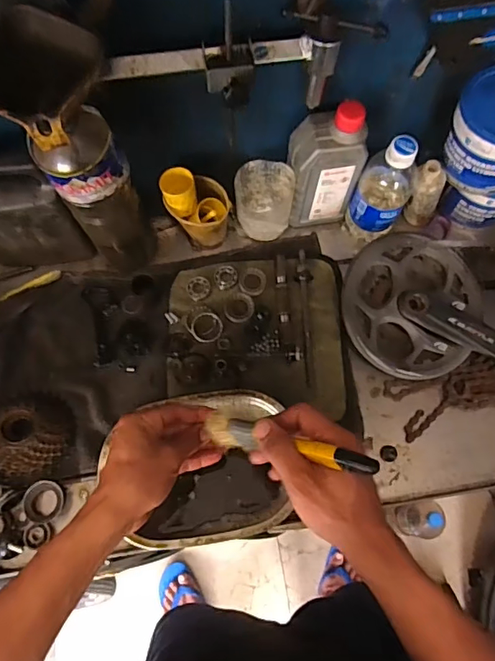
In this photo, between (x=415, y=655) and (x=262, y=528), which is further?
(x=262, y=528)

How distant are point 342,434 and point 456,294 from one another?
297 mm

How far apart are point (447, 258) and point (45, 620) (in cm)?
55.7

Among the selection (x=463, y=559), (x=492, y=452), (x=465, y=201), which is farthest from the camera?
(x=463, y=559)

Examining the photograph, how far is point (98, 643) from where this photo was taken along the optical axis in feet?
4.127

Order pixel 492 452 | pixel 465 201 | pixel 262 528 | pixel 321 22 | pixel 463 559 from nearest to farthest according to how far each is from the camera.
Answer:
pixel 321 22 → pixel 262 528 → pixel 492 452 → pixel 465 201 → pixel 463 559

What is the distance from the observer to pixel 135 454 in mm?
428

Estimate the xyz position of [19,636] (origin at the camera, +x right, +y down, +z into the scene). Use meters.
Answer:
(-0.162, 0.217, 0.346)

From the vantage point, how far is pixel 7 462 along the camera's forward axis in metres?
0.546

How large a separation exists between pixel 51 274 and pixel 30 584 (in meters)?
0.385

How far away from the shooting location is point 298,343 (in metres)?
0.610

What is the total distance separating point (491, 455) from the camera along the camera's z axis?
0.560 metres

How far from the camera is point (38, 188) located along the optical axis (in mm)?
514

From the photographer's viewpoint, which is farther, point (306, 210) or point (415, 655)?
point (306, 210)

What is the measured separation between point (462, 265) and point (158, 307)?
0.384 meters

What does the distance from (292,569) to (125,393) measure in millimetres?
913

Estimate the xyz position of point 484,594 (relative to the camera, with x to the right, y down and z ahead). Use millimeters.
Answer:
(575, 640, 1185)

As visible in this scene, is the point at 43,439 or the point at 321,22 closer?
the point at 321,22

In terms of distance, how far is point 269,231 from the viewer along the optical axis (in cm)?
64.0

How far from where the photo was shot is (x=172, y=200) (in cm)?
56.9

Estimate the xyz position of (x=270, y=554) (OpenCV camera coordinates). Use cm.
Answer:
(6.0, 59.0, 128.6)

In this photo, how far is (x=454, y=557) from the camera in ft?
4.220

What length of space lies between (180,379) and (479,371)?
36.1 cm
